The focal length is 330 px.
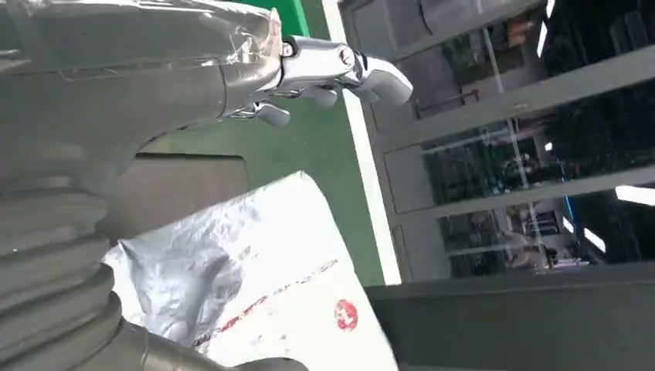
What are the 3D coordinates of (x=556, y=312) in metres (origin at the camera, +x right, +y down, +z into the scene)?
(0.134, 0.075, 0.196)

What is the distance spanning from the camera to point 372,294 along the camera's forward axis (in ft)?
0.871

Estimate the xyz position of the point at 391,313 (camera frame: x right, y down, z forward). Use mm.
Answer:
(43, 94, 246)

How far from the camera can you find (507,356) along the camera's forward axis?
21.0 cm

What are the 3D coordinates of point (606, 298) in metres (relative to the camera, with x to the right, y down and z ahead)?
(0.155, 0.063, 0.185)

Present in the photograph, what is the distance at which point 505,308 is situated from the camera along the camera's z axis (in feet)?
0.687

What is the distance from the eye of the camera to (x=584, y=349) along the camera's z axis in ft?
0.626

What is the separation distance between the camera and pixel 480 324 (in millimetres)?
217

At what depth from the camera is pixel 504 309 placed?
0.210 metres

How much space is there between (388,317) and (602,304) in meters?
0.131

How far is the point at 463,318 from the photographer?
0.222 meters

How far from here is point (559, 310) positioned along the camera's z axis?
7.71 inches

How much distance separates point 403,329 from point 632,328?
132 mm

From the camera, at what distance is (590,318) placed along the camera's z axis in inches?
7.44
